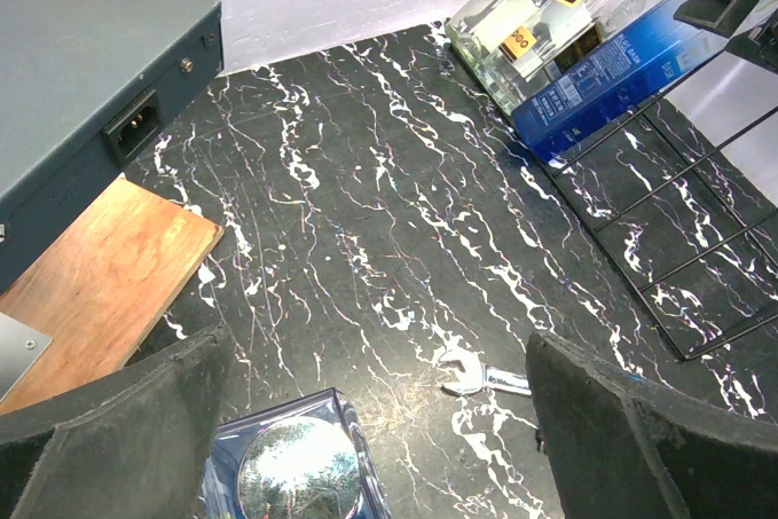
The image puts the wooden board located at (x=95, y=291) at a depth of 452 mm.
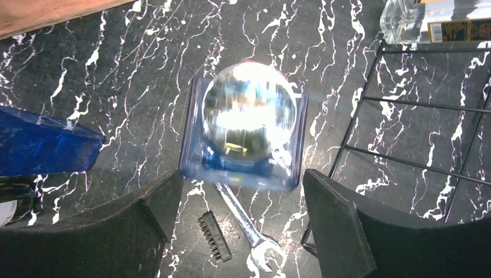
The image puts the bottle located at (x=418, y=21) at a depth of 362 mm.
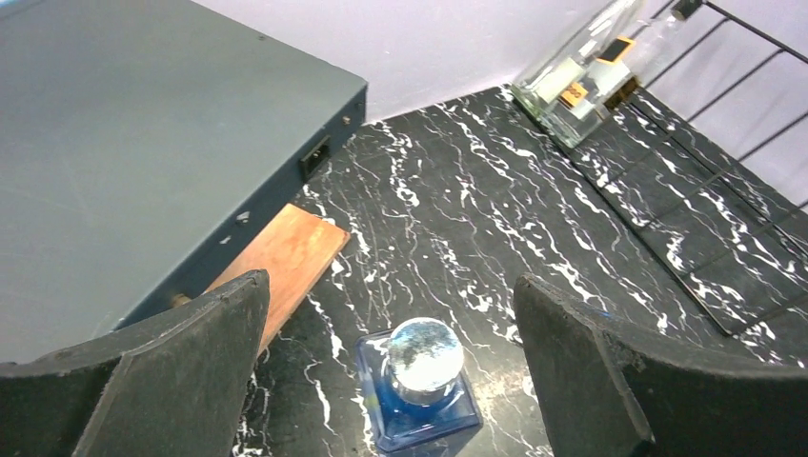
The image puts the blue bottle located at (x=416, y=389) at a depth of 173 mm.
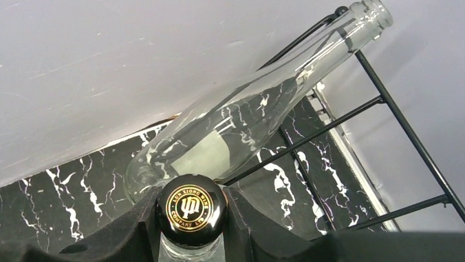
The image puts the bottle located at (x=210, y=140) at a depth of 340 mm.
